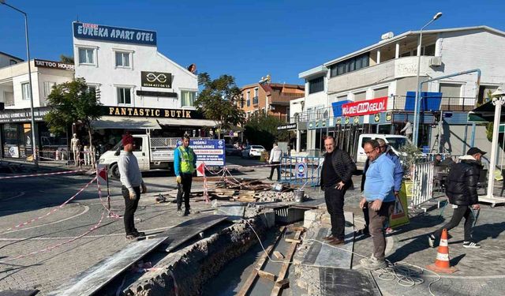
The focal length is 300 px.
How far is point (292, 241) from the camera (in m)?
6.461
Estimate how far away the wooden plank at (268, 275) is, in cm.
485.5
